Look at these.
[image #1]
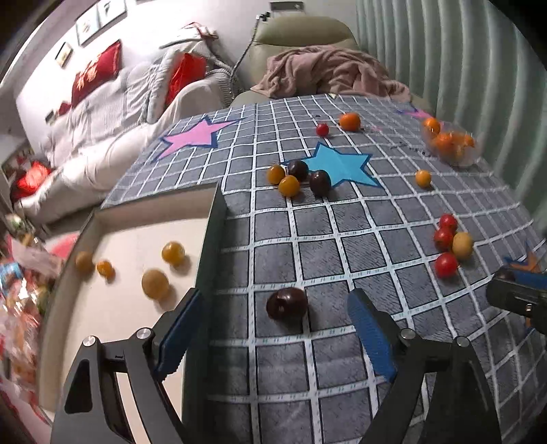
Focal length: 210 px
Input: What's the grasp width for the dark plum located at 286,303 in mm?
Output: The dark plum located at 286,303 is approximately 27 mm in width.
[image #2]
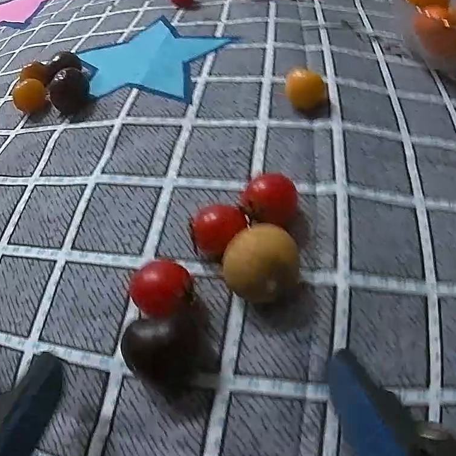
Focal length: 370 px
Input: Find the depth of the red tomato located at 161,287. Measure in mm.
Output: Along the camera's viewing axis, the red tomato located at 161,287 is 122 mm out.
